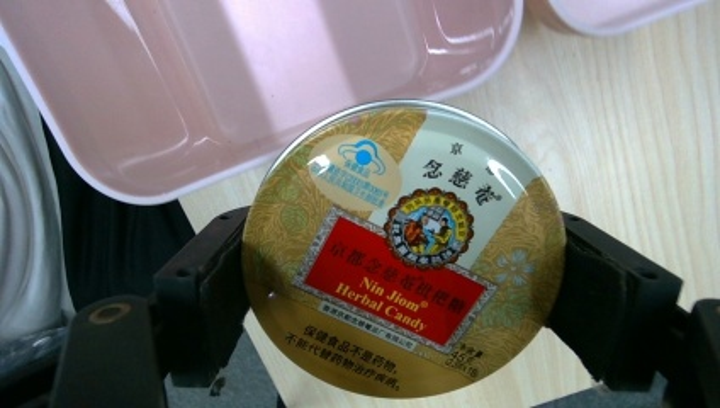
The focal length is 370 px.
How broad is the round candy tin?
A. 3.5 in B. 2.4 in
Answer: B
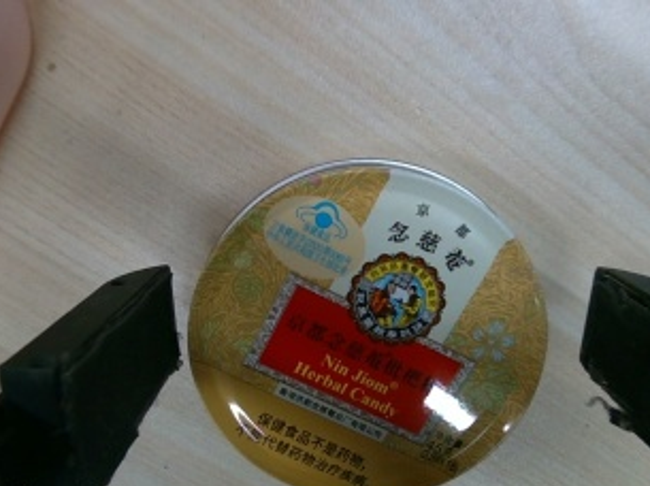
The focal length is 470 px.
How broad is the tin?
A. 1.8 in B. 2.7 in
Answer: B
